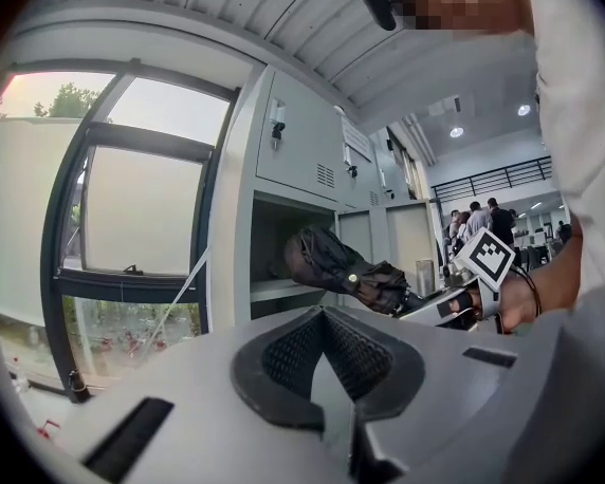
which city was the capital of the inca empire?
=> cusco
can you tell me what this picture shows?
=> a hand-held gripper with a black-and-white square marker is holding a dark, folded fabric item at an open locker.
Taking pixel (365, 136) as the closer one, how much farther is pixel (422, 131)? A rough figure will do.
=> about 118in
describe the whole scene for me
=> it's an indoor space with pale grey lockers beside a big dark-framed window, and one locker is open with a dark bundled item at its opening. a gripper's dark textured jaws fill the foreground, and someone's hand is working a second gripper on the right. a group of people stands in the background near a railing and ceiling lights.
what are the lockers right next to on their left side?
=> a dark-framed window
